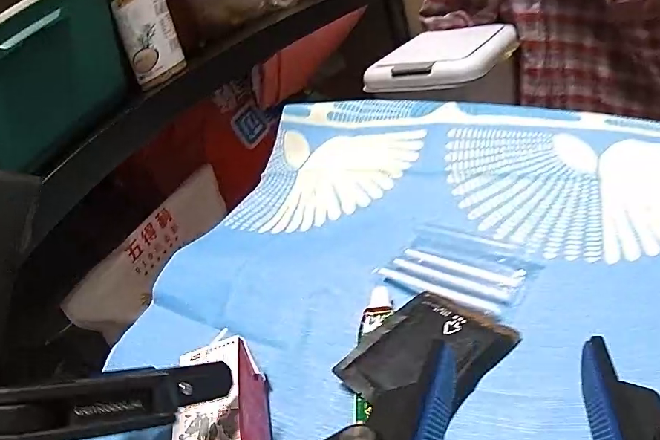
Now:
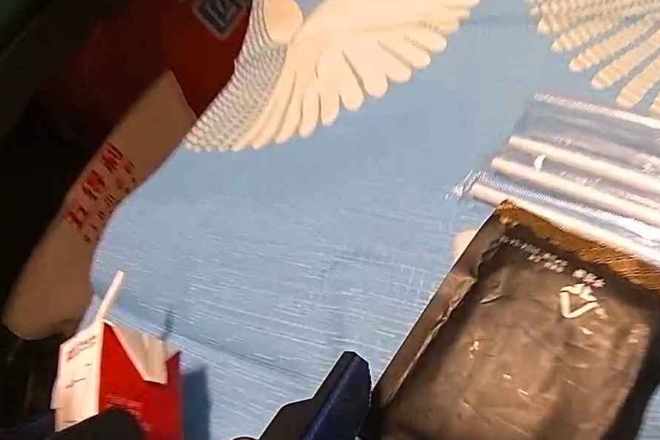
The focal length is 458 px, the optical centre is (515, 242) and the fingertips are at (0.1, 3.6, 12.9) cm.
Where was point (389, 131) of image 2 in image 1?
[350, 235]
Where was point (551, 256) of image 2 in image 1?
[437, 306]
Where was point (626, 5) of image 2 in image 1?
[503, 165]
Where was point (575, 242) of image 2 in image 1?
[442, 299]
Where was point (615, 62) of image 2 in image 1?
[485, 203]
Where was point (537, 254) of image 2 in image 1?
[430, 305]
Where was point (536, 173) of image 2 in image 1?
[417, 266]
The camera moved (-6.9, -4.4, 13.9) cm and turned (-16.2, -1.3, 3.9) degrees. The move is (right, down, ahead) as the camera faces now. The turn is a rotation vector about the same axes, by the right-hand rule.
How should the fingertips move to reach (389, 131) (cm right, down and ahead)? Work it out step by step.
In image 1: (350, 235)
Lens distortion: too large to triangulate
Depth ≈ 19.8 cm
Right of the camera ≈ -5.8 cm
Down from the camera ≈ -5.1 cm
Offset = (right, down, depth) − fingertips = (-5.8, -5.1, 19.8) − (0.1, 3.6, 12.9) = (-5.9, -8.7, 6.9) cm
Between the fingers? no
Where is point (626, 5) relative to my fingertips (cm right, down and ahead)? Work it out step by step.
In image 1: (503, 165)
Lens distortion: too large to triangulate
Depth ≈ 21.8 cm
Right of the camera ≈ 6.0 cm
Down from the camera ≈ -12.8 cm
Offset = (right, down, depth) − fingertips = (6.0, -12.8, 21.8) − (0.1, 3.6, 12.9) = (5.9, -16.4, 8.9) cm
Between the fingers? no
